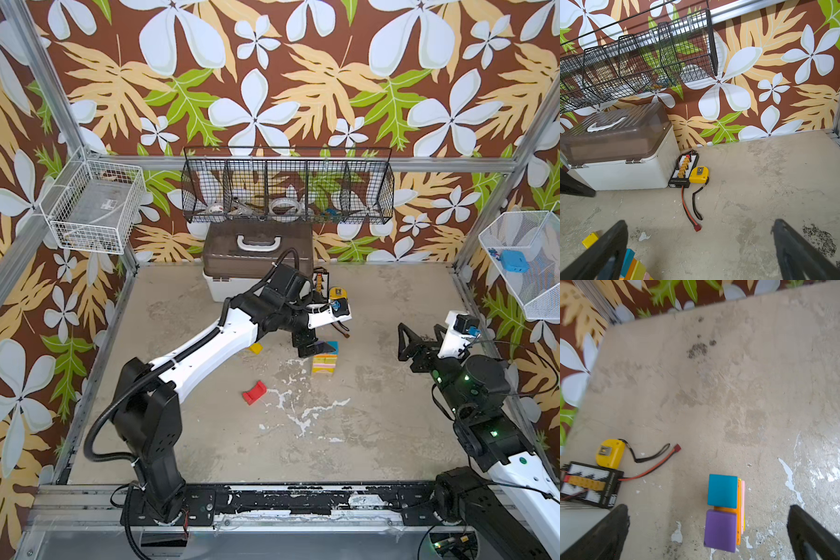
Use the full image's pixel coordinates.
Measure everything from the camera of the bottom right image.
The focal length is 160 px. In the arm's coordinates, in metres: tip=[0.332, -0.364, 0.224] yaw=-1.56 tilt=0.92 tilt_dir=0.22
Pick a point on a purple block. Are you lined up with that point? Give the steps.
Purple block: pixel (720, 530)
Spot straight below the gripper: (726, 510)
Gap right in the image ≈ -0.006 m
Gap up in the image ≈ -0.016 m
Image right, in the arm's axes = (cos(yaw), sin(yaw)) = (cos(-1.56), sin(-1.56)) = (0.011, -1.000)
Image up, in the arm's axes = (-sin(yaw), cos(yaw)) = (1.000, 0.011)
Move = gap right * image right + gap up * image up = -0.006 * (0.011, -1.000) + (-0.016) * (1.000, 0.011) = (-0.016, 0.006) m
Target = tip + move = (0.332, -0.364) + (-0.016, 0.006) = (0.316, -0.358) m
Distance to move = sqrt((-0.016)^2 + 0.006^2) = 0.017 m
Lined up (within 0.02 m)? 0.017 < 0.02, so yes
